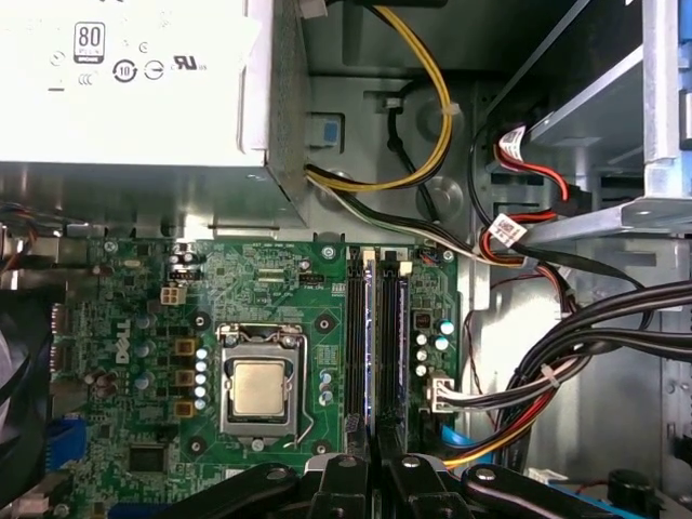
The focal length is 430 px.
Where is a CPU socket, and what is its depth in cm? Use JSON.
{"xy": [261, 354], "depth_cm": 25.3}
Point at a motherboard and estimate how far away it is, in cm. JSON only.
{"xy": [224, 357], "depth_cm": 25.2}
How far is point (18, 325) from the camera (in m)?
0.195
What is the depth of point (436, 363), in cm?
25.7
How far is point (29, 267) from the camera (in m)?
0.222
